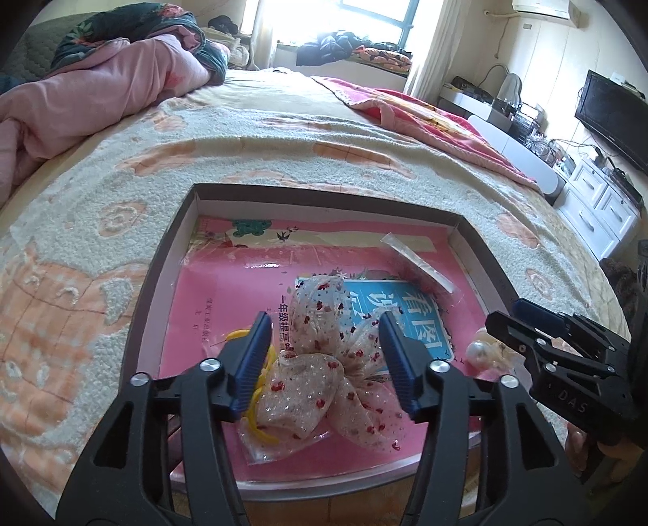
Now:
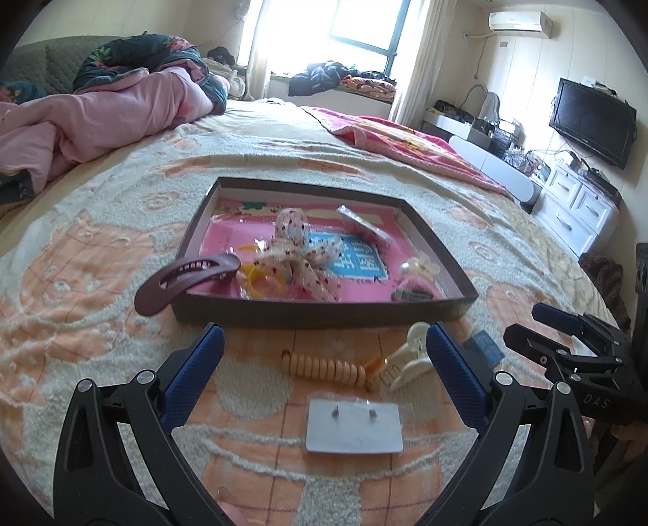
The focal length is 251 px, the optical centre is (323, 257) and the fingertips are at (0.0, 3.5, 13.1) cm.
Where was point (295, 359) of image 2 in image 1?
out of view
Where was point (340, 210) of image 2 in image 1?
[385, 239]
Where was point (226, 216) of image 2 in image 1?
[208, 250]
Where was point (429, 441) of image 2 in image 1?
out of view
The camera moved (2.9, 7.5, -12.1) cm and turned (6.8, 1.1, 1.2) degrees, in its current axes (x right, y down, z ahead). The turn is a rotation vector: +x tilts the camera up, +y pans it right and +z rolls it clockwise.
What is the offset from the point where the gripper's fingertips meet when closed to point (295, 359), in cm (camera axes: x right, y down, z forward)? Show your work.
Same point in image 1: out of view, so can't triangulate
Depth by eye: about 16.7 cm
Right of the camera: about -2.0 cm
Down from the camera: about 7.3 cm
From the fingertips = (right, down, depth) - fingertips = (-2.0, 7.3, 16.7) - (0.0, 3.5, 13.1) = (-2.0, 3.8, 3.6) cm
Between the fingers? no
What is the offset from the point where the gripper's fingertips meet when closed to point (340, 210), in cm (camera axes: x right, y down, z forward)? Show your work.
Same point in image 1: (385, 239)
Lens distortion: small
Corrected for the turn = (385, 239) rotated by (-6.8, -1.1, -1.2) degrees = (380, 268)
Disparity in y = 268 - 210 = 58 px
Pixels from centre = 268 - 257 = 11 px
Depth = (focal length * move down - pixels from centre * move ahead) / disparity = (251 * 7.5 - 11 * (-12.1)) / 58 = (1882.5 - (-133.1)) / 58 = 2015.6 / 58 = 34.8 cm
Right of the camera = (x - centre x) * depth / focal length = (340 - 323) * 34.8 / 251 = 2.4 cm
Down from the camera = (y - centre y) * depth / focal length = (210 - 257) * 34.8 / 251 = -6.5 cm
From the fingertips = (right, down, depth) - fingertips = (2.4, -6.5, 34.8) - (0.0, 3.5, 13.1) = (2.4, -10.0, 21.7) cm
Between the fingers? no
